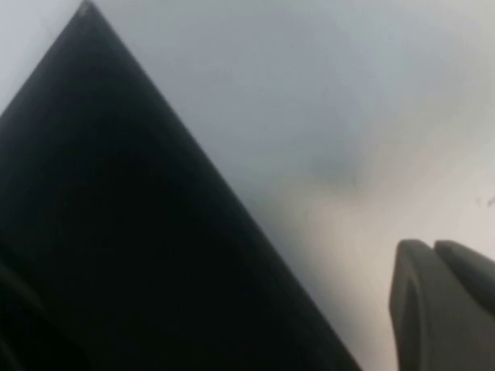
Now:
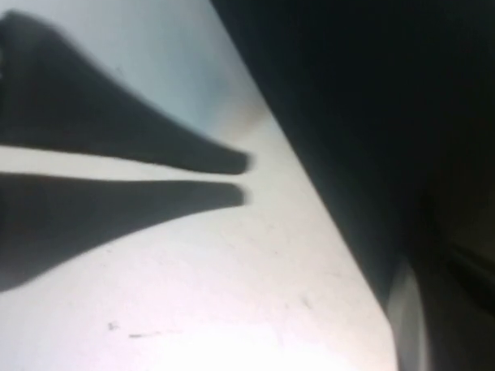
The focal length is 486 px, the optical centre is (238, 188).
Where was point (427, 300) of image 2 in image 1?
on the gripper
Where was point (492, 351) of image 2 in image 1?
on the gripper
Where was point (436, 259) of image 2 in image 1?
on the gripper
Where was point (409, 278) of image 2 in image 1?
on the gripper
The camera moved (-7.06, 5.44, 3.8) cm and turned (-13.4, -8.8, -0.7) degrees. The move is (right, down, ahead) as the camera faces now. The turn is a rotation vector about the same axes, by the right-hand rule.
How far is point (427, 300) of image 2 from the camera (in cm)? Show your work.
In image 1: it moves with the camera, so can't triangulate
Depth ~ 9.0 cm
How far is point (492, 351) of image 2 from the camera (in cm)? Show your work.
In image 1: it moves with the camera, so can't triangulate
Depth ~ 7.4 cm
